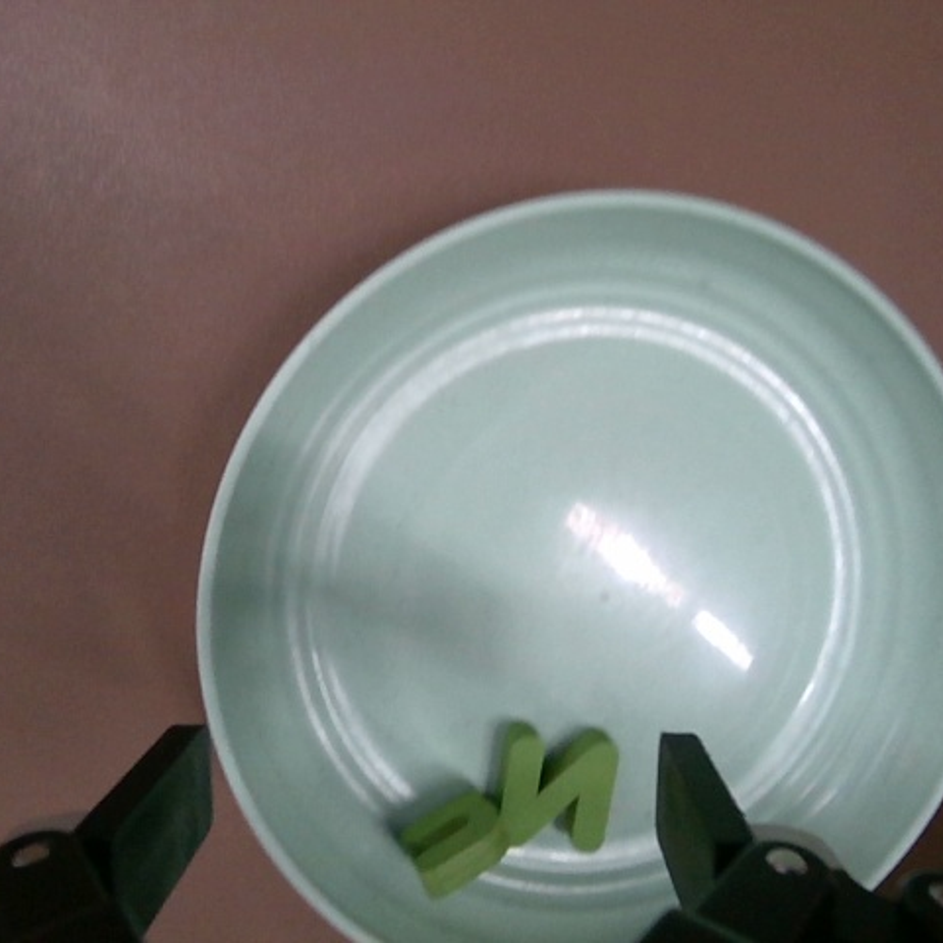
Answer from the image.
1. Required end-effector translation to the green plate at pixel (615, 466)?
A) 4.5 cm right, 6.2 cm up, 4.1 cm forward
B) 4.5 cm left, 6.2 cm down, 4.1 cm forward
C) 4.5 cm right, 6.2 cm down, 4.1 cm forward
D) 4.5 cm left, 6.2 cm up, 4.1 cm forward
A)
